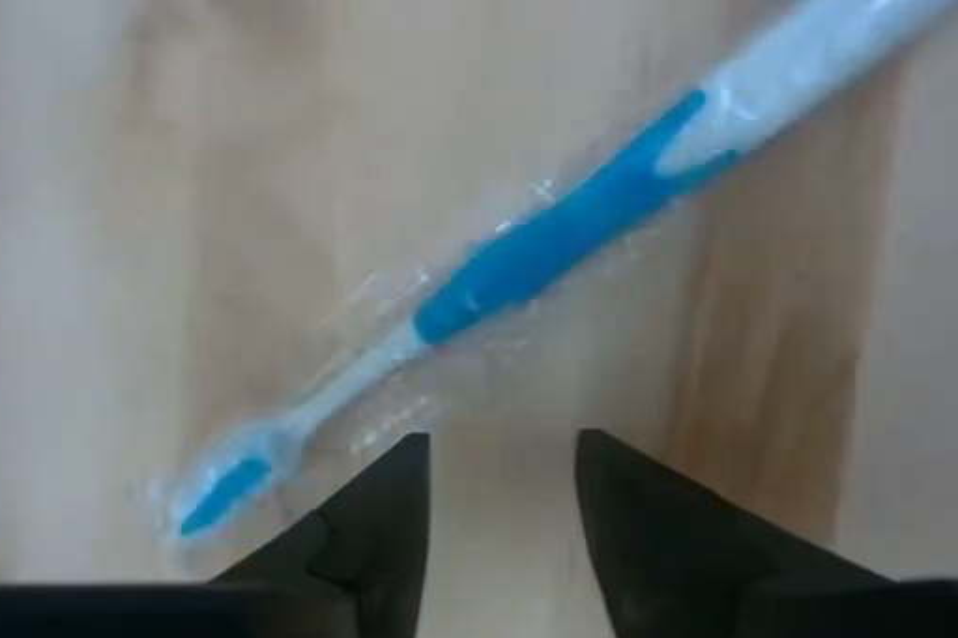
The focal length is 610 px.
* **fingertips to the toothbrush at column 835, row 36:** right by 0.050 m, up by 0.068 m, forward by 0.009 m
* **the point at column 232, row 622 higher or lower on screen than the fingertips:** lower
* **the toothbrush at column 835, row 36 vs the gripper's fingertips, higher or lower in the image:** higher
